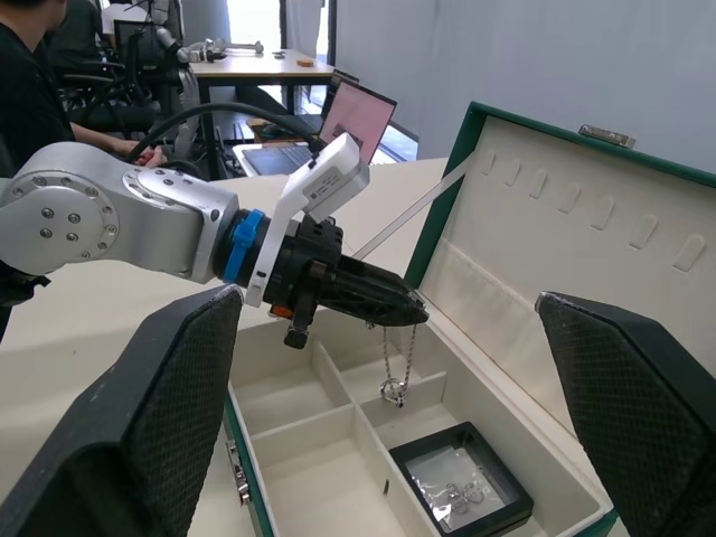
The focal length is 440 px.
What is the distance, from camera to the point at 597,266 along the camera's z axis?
0.833 ft

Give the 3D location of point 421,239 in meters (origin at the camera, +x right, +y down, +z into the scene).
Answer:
(0.052, -0.023, 0.367)

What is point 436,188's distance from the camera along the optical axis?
13.46 inches

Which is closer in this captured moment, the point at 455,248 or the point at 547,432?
the point at 547,432

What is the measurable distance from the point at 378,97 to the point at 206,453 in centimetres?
104.1

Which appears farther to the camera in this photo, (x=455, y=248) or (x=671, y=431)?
(x=455, y=248)

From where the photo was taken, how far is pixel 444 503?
0.268 m

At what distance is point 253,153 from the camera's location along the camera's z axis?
3.833 ft

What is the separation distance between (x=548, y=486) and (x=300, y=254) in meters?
0.200

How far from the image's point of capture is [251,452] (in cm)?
23.7

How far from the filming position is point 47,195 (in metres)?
0.218

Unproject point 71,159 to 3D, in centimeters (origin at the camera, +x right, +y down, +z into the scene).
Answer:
(-15.2, -5.7, 22.8)

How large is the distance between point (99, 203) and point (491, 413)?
27.0 cm

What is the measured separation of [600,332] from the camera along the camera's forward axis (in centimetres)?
7.9

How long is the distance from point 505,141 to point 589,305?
9.81 inches

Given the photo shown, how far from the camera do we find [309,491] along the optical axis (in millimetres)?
278

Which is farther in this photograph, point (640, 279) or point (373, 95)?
point (373, 95)
